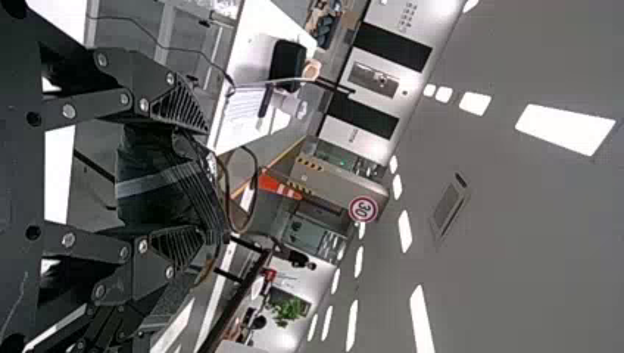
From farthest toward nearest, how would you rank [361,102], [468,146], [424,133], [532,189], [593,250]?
1. [361,102]
2. [424,133]
3. [468,146]
4. [532,189]
5. [593,250]

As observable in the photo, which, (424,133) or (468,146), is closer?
(468,146)

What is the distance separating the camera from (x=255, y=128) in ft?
5.095

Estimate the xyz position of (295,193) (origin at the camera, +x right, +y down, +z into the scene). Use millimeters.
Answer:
(-273, 286, 5026)

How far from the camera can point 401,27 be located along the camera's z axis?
9264 millimetres

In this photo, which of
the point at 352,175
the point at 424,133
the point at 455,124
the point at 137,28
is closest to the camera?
the point at 137,28

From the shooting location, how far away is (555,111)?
2.698 m

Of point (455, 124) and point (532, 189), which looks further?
point (455, 124)

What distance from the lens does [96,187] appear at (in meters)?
1.802

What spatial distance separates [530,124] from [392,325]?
119.79 inches

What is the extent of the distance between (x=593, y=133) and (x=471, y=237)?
4.821 feet

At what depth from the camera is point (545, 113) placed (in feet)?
9.283

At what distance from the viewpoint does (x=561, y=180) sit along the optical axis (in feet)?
7.559

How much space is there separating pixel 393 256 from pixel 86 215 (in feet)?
15.826

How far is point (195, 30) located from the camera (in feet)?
6.449

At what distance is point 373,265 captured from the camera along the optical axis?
6659 millimetres

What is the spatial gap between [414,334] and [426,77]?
7.875 metres

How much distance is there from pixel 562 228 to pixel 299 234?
32.572 ft

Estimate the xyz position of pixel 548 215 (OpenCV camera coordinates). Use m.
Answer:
(1.710, 0.293, 2.288)

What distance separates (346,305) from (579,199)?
5.918 metres

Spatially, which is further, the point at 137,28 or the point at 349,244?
the point at 349,244

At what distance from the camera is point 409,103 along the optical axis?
9.729m

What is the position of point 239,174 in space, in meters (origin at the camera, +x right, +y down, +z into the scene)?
(-1.020, -0.013, 4.438)
